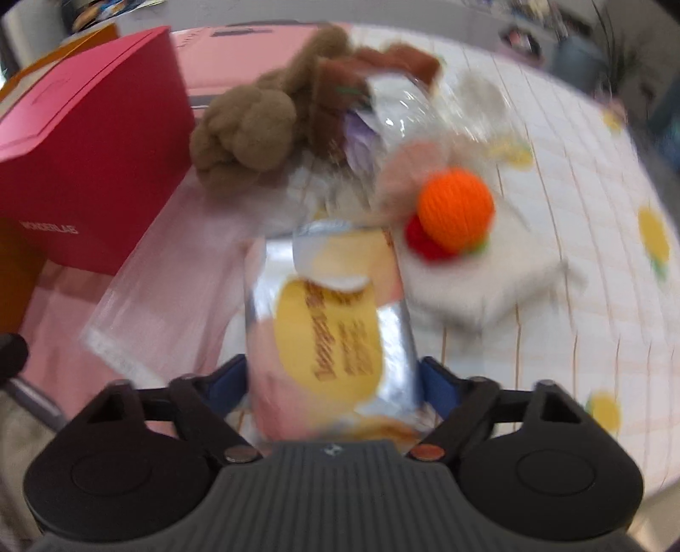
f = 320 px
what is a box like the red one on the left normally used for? it's used for holding and storing things.
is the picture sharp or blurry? fairly blurry
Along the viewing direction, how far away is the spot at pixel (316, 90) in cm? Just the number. 16.0
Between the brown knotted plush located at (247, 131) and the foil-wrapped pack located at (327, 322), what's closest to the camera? foil-wrapped pack
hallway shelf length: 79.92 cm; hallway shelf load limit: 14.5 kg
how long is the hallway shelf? 79.92 cm
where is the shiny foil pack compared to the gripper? it's between the two gripper jaws.
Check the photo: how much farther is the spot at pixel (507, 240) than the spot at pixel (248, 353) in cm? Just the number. 5.8
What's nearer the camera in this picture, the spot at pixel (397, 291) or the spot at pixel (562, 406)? spot at pixel (562, 406)
